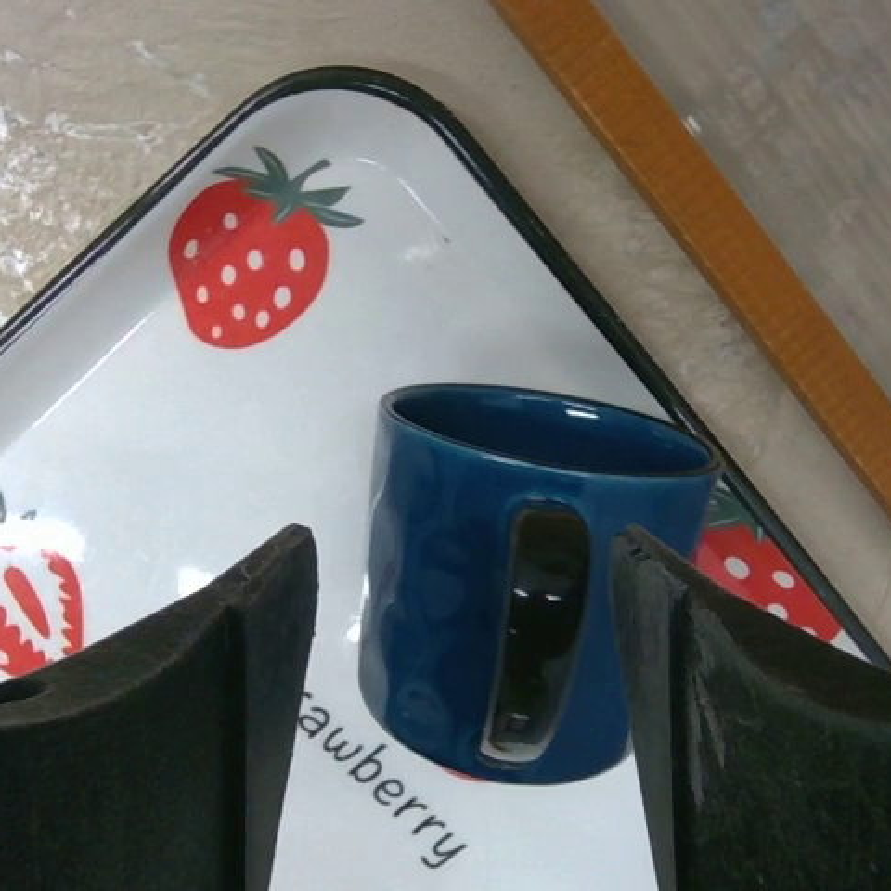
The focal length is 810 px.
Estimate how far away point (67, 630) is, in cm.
26.4
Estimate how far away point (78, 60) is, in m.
0.233
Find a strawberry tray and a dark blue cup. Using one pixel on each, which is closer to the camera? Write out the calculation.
Strawberry tray: pixel (333, 268), depth ≈ 24.6 cm
Dark blue cup: pixel (518, 474), depth ≈ 17.5 cm
Compare the depths: 17.5 < 24.6
Closer: dark blue cup
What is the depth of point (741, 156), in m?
0.248
